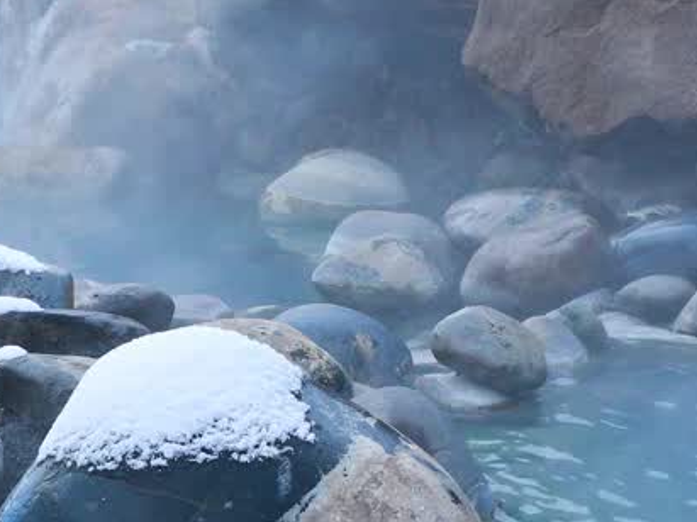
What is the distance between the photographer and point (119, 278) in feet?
25.6

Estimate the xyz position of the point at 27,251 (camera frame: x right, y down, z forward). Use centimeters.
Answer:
(-157, -5, 832)

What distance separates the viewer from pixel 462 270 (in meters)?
7.67

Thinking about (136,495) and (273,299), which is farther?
(273,299)

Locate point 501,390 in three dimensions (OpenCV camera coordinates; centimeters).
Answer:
(53, 46, 601)

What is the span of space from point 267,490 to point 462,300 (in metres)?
3.84

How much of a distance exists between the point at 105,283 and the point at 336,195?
199 centimetres

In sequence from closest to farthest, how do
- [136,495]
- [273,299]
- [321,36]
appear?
[136,495] < [273,299] < [321,36]

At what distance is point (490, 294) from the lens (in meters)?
7.19

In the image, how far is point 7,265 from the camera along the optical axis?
587 centimetres

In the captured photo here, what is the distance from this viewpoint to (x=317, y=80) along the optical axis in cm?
978

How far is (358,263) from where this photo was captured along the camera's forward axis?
23.9 ft

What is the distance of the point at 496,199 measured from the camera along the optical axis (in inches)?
325

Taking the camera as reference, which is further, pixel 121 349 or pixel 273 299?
pixel 273 299

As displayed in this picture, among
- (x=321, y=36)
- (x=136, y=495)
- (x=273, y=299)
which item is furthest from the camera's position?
(x=321, y=36)

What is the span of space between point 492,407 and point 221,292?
1930 millimetres

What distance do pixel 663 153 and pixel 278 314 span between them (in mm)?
2708

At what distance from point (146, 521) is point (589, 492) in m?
2.03

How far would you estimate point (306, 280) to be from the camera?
302 inches

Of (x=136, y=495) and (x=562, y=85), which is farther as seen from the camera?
(x=562, y=85)

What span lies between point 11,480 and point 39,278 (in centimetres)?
133

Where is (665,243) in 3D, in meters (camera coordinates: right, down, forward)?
(1.34, -0.07, 7.29)

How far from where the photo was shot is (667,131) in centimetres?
801
